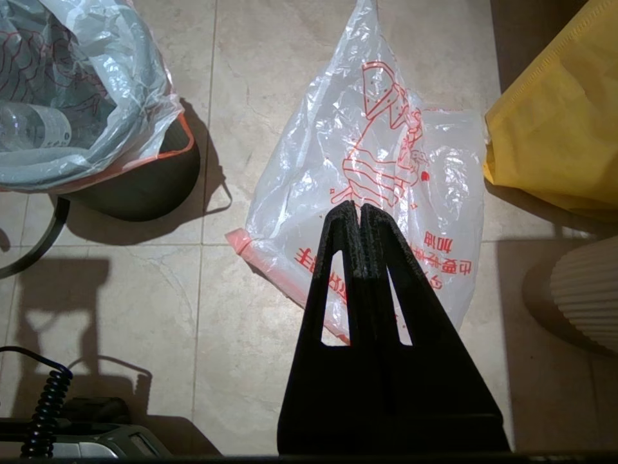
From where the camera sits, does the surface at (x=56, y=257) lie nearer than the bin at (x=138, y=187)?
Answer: no
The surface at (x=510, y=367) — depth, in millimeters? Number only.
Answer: 629
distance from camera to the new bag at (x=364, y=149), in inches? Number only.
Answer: 24.7
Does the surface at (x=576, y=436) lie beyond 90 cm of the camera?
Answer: no
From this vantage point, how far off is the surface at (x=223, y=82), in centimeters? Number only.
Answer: 73.6
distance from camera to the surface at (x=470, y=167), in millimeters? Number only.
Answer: 586
